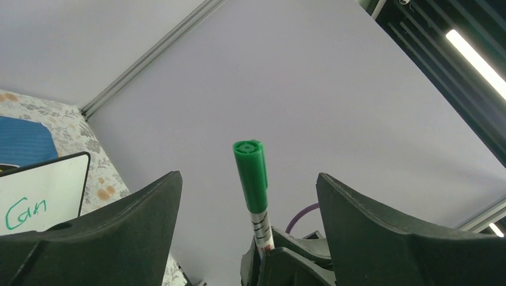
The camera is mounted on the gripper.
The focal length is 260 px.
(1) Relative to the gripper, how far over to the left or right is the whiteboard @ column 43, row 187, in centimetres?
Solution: 32.3 centimetres to the left
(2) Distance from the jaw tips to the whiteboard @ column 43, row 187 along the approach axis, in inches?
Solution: approximately 4.7 inches
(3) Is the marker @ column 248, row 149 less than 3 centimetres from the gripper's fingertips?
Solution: no
